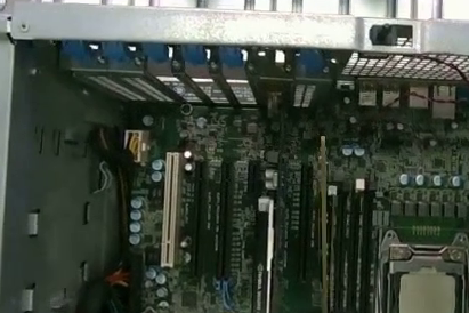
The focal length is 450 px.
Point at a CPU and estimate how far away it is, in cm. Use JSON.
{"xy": [425, 298], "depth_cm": 34.5}
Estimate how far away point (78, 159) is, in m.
0.28
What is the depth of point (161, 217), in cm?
34.9
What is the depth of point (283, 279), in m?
0.35
